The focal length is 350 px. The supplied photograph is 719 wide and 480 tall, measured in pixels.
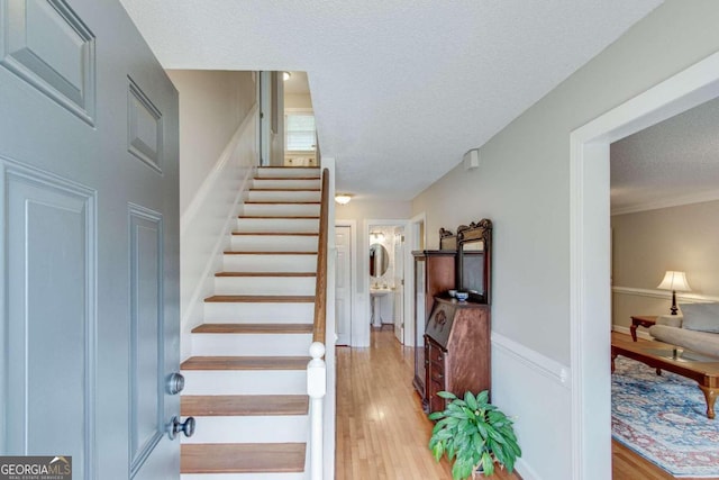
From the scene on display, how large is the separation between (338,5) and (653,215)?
688 centimetres

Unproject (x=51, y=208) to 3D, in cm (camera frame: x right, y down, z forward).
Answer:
(-45, -5, 51)

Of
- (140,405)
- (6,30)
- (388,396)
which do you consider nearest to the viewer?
(6,30)

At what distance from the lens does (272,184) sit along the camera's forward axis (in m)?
3.93

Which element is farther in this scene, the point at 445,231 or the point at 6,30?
the point at 445,231

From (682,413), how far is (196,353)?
4.18 m

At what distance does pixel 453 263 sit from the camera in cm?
347

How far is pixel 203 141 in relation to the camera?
8.39 feet

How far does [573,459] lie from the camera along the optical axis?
1.73 meters

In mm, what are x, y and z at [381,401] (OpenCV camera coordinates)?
(217, 1603, 3496)

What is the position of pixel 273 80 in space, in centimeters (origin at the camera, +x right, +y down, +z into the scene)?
(-130, -241, 533)

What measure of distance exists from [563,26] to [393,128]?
125 cm

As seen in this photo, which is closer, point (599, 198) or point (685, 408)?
point (599, 198)

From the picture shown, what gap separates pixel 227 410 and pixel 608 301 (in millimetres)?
1997

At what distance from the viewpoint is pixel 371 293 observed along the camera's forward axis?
22.6 ft

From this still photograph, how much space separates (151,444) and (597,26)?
2019 mm

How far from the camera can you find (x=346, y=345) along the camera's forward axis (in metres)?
5.64

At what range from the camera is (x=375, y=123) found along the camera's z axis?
7.88ft

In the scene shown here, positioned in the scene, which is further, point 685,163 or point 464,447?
point 685,163

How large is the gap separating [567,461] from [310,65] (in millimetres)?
2348

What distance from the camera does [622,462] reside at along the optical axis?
2.46 m

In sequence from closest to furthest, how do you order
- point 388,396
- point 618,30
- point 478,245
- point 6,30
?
point 6,30 → point 618,30 → point 478,245 → point 388,396

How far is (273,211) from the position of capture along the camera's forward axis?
355cm
